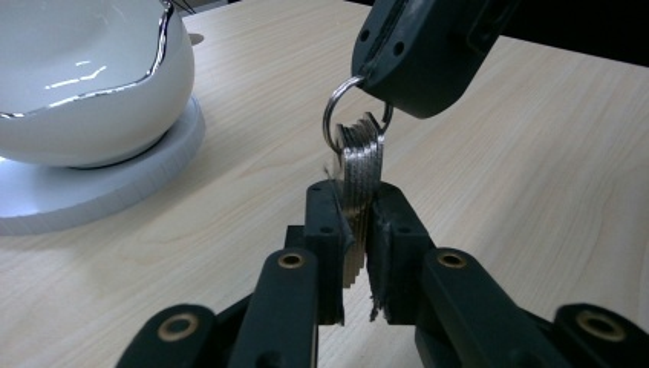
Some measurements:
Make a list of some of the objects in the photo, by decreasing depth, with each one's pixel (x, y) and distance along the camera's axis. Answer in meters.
white ceramic bowl: [84, 83], 0.229 m
white round coaster: [34, 198], 0.189 m

